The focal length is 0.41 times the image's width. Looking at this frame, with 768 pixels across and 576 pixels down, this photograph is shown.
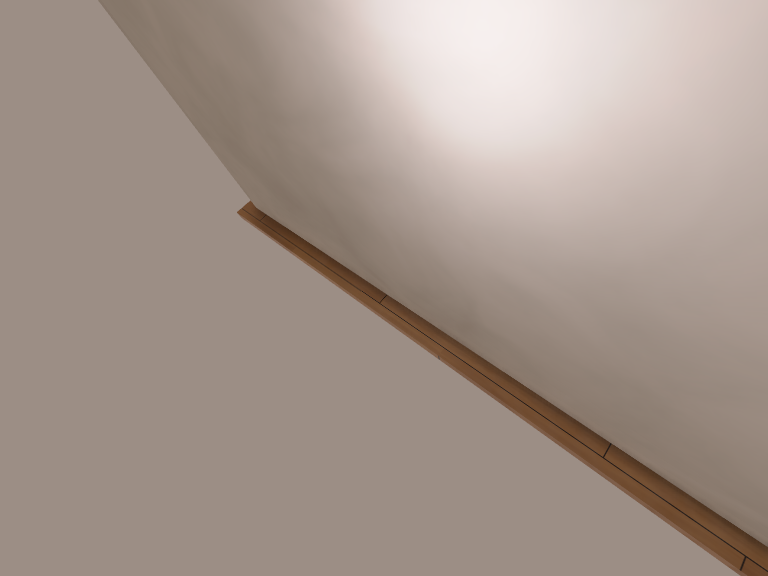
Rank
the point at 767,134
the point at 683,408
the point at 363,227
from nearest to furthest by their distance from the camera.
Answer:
the point at 767,134, the point at 683,408, the point at 363,227

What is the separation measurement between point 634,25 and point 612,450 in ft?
3.794

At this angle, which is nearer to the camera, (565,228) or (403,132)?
(565,228)

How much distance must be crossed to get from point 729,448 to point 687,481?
32.9cm

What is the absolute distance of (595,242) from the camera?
0.498 meters

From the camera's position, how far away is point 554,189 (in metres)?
0.476

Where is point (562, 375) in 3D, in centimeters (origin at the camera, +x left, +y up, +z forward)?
(-48.6, -23.8, 91.3)

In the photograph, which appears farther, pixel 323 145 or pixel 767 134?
pixel 323 145

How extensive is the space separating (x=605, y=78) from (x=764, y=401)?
0.551 meters

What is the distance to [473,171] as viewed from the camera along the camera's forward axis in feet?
1.827

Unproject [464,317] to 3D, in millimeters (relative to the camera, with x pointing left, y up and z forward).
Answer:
(-259, -95, 1075)

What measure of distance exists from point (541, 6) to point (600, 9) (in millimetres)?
55

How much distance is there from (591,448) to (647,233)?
2.965 feet

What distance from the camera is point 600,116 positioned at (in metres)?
0.365

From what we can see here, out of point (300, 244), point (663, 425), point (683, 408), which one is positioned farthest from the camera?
point (300, 244)

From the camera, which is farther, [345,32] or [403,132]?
[403,132]

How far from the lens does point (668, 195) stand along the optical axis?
0.379m

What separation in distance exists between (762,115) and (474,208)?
0.377 meters

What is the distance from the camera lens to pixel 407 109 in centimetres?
55.2

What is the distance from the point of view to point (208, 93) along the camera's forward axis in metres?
1.107

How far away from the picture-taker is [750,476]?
679 mm

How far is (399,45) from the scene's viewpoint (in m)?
0.469

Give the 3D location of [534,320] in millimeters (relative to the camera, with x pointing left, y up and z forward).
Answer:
(-356, -77, 791)
